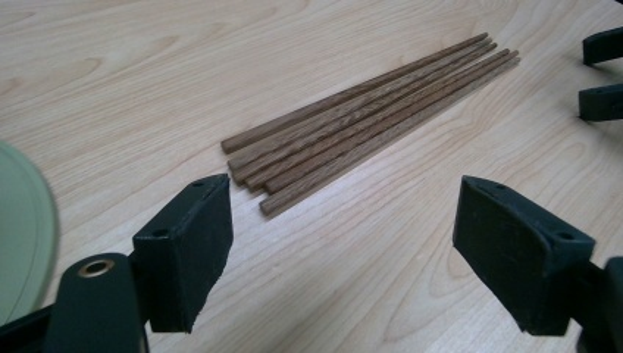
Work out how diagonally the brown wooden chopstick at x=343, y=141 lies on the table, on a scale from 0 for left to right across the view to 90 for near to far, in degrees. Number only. 38
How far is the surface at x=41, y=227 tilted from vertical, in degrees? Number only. 84
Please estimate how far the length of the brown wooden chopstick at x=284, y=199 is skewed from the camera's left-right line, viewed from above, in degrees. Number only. 36
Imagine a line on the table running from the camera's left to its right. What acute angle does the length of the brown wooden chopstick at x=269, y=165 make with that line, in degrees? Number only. 38
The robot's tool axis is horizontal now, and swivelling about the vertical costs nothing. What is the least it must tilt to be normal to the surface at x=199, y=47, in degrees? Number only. 90
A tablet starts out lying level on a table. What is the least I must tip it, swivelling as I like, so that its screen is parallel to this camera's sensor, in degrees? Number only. 34
